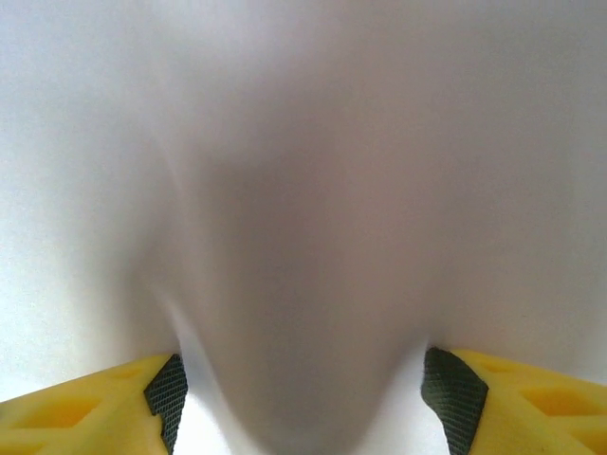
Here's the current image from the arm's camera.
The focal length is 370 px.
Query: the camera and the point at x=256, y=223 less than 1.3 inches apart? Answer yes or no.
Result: no
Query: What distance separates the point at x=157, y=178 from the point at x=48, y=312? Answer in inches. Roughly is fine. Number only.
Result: 2
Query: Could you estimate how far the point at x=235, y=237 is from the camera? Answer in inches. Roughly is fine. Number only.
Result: 3
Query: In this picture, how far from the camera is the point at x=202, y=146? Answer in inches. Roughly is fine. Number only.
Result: 3
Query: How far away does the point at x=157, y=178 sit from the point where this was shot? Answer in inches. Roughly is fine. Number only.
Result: 3
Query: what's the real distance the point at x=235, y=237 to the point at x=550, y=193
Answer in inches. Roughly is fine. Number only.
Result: 3
